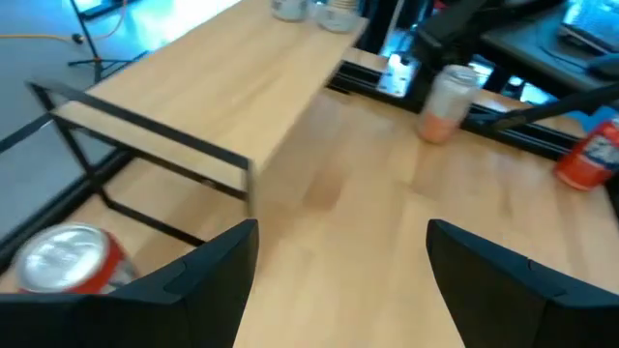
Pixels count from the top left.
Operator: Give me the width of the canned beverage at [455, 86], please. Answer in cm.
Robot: 6.4
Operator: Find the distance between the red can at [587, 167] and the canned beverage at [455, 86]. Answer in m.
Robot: 0.249
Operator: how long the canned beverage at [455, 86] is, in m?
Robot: 0.129
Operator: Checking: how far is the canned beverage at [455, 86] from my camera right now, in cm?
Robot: 47.6
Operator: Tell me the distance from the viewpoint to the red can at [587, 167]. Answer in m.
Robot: 0.488
